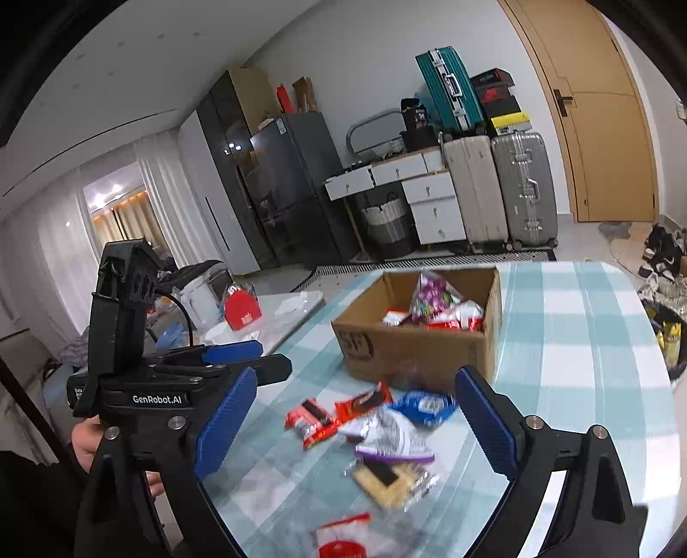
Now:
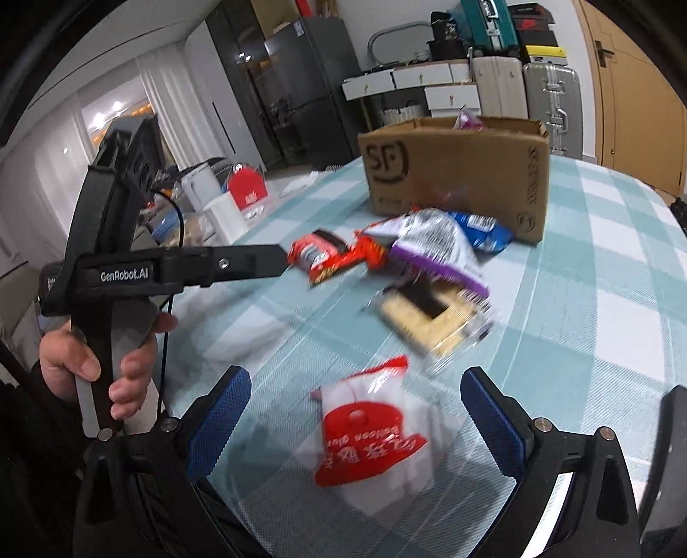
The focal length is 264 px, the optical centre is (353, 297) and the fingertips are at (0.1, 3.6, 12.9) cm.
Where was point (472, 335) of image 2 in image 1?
[417, 494]
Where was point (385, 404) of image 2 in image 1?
[355, 543]
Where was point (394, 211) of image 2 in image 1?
[367, 377]
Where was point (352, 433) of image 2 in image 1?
out of view
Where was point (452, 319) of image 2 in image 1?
[401, 486]
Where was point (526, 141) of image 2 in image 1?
[467, 338]
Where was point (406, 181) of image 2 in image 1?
[373, 360]
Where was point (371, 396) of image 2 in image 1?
[346, 537]
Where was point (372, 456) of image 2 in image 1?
out of view
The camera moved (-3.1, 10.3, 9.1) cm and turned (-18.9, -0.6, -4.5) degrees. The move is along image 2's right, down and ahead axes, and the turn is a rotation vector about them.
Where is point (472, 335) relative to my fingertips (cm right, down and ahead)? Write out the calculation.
In image 1: (417, 494)
Lens distortion: large, but it has little effect on this depth
Corrected for the turn = (417, 494) rotated by (18.9, 0.6, 4.5) degrees = (399, 386)
Parallax in x = 399 - 472 = -73 px
Pixels from centre = 399 - 353 = 46 px
Depth = (focal length * move right - pixels from centre * move ahead) / parallax = (264 * (-3.1) - 46 * 9.1) / (-73) = (-818.4 - 418.6) / (-73) = -1237 / (-73) = 16.9 cm
Right of the camera: about 8.3 cm
Down from the camera: about 2.7 cm
From the fingertips = (right, down, depth) - fingertips = (8.3, 2.7, 16.9) - (0.1, 3.6, 12.9) = (8.2, -0.9, 4.0) cm
Between the fingers? no
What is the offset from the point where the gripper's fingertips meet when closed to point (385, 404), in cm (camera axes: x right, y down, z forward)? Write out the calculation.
In image 1: (355, 543)
Lens distortion: too large to triangulate
Estimated depth: about 13.8 cm
Right of the camera: about 1.8 cm
Down from the camera: about 6.0 cm
From the fingertips = (right, down, depth) - fingertips = (1.8, 6.0, 13.8) - (0.1, 3.6, 12.9) = (1.7, 2.4, 0.9) cm
Between the fingers? no
